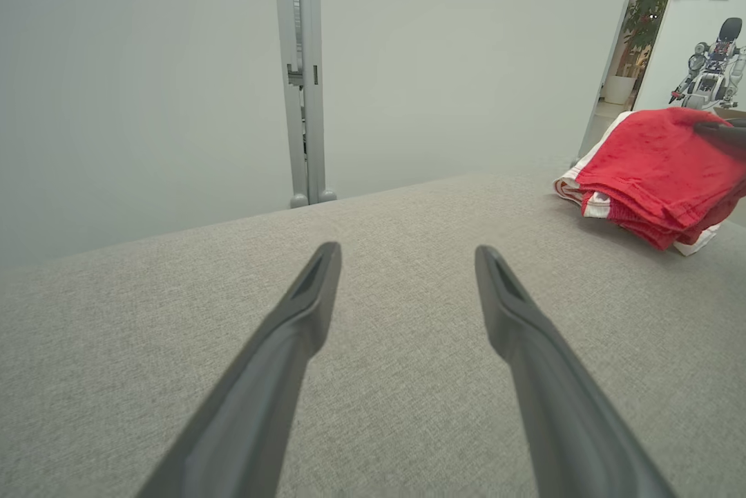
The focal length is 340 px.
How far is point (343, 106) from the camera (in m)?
0.719
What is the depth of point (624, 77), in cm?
391.8
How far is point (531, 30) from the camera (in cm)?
88.2
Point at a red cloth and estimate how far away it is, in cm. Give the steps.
Pixel: (675, 177)
Endpoints: (618, 125), (707, 226)
Span in pixels = sqrt((707 - 618)**2 + (226 - 125)**2) = 135 px
True span ~ 14.9 cm
Depth = focal length * true span / span in pixels = 340 * 14.9 / 135 = 37.5 cm
